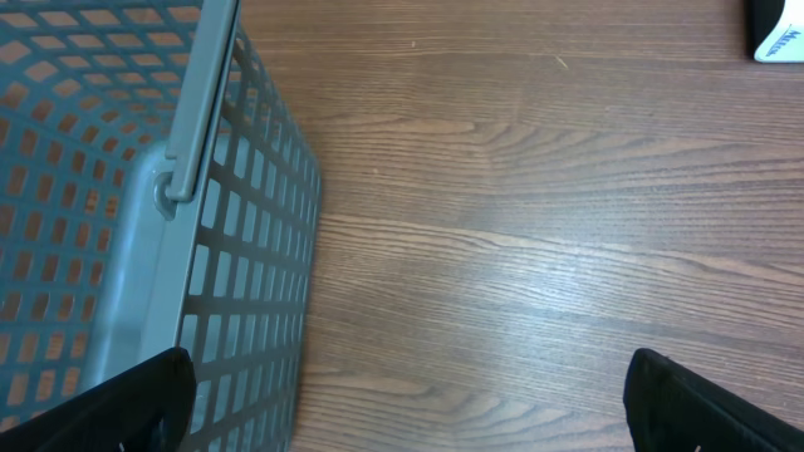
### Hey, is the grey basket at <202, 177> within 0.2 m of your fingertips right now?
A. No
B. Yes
B

